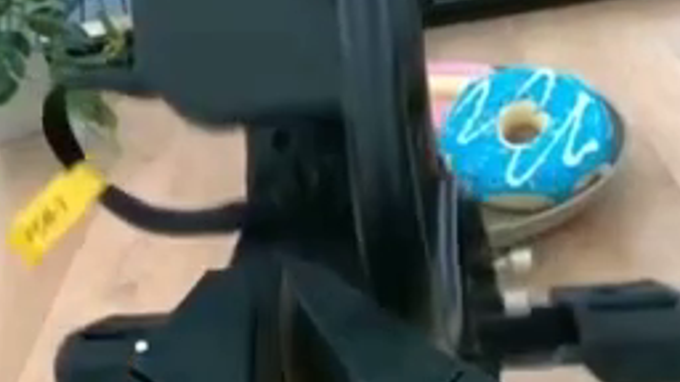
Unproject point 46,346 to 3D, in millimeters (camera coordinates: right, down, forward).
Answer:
(-151, 80, 428)

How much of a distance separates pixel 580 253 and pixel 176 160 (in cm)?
27.2

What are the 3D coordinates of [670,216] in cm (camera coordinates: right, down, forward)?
(15.5, 1.1, 45.0)

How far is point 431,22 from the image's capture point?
0.707 m

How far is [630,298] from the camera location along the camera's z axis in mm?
240

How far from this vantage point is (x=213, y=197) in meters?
0.533

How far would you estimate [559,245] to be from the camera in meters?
0.444

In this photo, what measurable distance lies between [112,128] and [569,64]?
32.5cm

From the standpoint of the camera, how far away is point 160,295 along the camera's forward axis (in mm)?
453

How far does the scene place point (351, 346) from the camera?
3.26 inches

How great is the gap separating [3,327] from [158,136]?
212 mm

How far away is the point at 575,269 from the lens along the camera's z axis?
1.399 feet

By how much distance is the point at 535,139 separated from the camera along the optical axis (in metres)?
0.460

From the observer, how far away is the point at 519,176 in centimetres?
44.9

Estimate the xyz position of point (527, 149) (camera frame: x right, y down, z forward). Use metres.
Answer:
(0.090, -0.021, 0.455)
